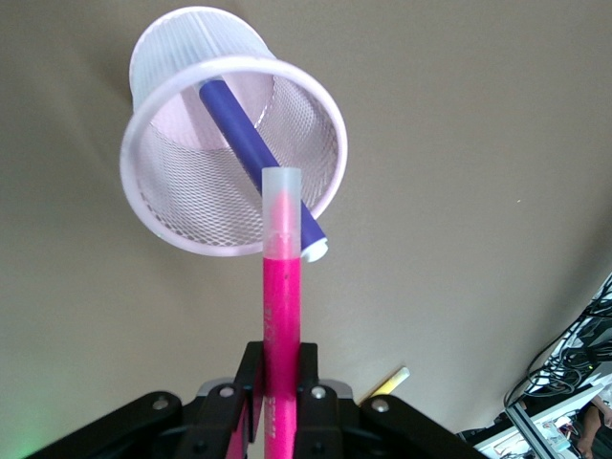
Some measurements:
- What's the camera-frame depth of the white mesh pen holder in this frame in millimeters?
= 196
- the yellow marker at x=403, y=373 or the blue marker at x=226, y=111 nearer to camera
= blue marker
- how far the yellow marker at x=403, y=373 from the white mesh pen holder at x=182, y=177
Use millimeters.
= 542
